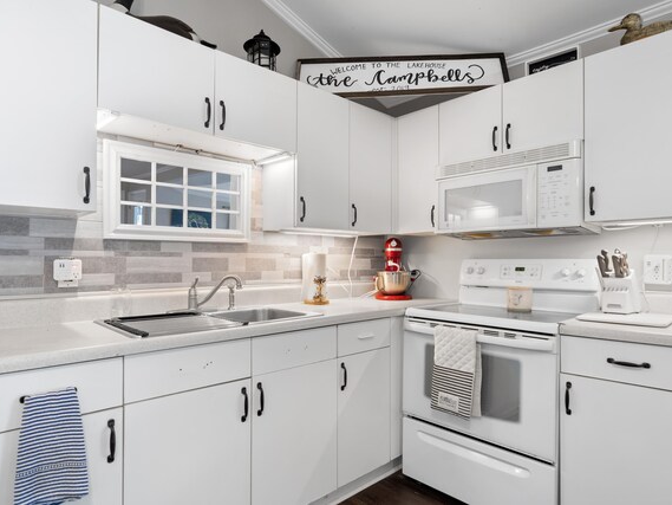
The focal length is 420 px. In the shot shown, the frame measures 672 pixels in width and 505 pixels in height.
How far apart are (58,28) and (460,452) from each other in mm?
2461

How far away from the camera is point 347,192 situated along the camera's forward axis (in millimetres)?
2599

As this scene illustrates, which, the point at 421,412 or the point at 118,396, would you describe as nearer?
the point at 118,396

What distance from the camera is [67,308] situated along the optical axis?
1757mm

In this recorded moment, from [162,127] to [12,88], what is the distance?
535 mm

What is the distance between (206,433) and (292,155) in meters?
1.45

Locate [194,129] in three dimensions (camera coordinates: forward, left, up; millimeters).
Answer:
(1891, 638, 553)

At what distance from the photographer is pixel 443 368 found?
6.71 ft

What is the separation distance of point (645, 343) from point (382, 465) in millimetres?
1408

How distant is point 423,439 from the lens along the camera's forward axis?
221cm

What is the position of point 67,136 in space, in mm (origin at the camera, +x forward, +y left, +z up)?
(1535, 978, 422)

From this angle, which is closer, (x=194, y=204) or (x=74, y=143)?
(x=74, y=143)

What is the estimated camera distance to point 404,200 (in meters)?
2.87

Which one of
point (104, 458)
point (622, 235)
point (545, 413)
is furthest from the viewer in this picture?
point (622, 235)

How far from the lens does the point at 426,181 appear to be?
2732 mm

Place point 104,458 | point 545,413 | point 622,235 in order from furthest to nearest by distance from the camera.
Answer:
point 622,235
point 545,413
point 104,458

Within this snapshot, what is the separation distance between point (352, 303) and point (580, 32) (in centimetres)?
204

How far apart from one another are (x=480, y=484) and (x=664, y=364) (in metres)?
0.96

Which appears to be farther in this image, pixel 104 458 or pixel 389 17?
pixel 389 17

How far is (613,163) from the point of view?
1.96 meters

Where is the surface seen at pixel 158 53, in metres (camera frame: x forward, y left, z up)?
(1.78, 0.75, 0.84)

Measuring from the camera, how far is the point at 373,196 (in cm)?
276

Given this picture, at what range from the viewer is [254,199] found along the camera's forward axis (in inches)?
97.7
